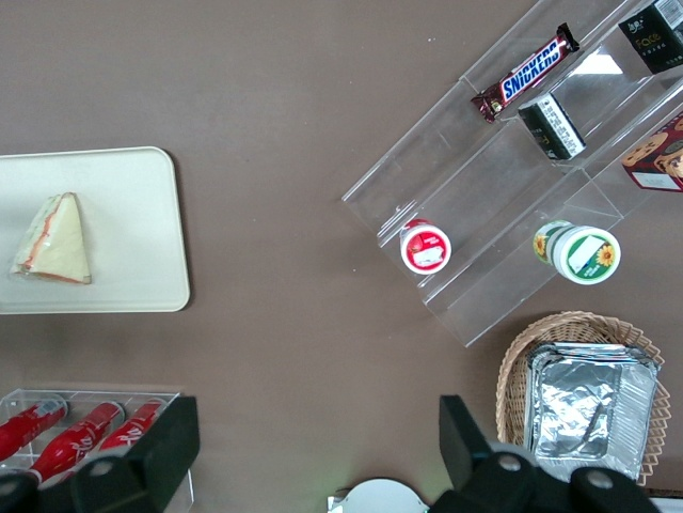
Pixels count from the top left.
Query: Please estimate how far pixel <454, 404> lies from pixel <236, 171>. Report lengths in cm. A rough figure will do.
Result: My estimate is 55 cm.
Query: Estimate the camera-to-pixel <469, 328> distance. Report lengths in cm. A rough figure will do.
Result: About 61 cm from the camera.
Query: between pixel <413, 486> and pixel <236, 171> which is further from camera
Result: The more distant is pixel <413, 486>.
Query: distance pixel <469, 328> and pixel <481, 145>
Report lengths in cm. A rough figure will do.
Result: Straight line: 26 cm.
